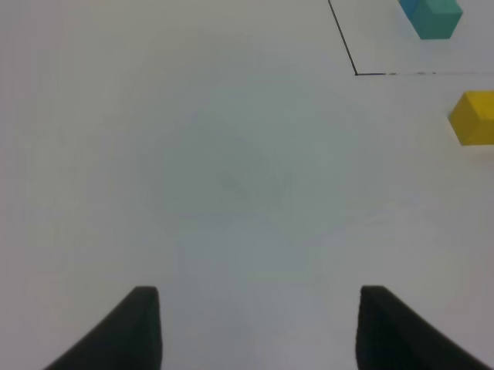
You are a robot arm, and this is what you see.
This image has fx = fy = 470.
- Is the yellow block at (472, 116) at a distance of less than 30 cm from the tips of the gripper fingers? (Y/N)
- N
